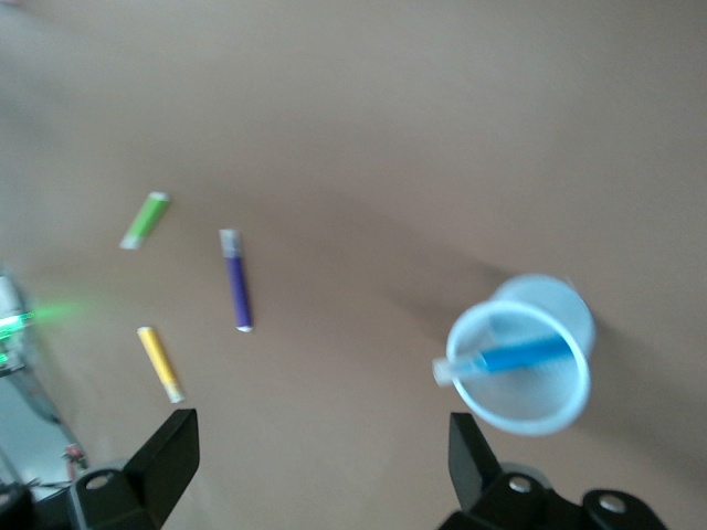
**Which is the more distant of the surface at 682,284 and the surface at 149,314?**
The surface at 149,314

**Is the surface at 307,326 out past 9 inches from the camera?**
Yes

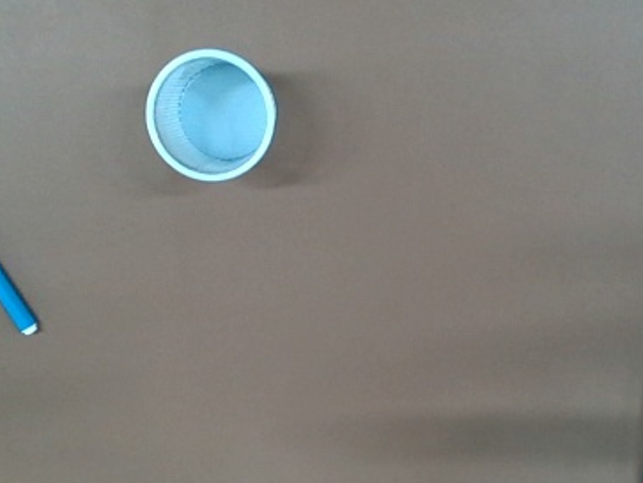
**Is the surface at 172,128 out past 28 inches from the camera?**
No

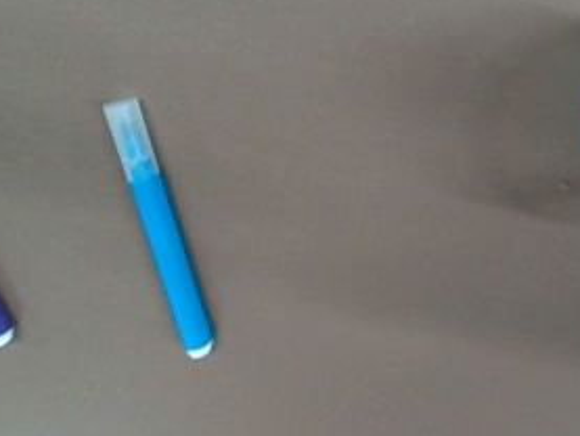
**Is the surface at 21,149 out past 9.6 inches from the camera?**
Yes

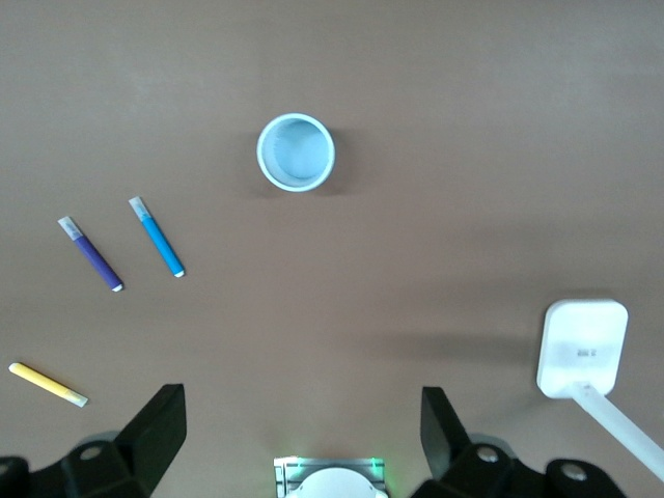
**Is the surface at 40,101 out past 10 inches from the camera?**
Yes

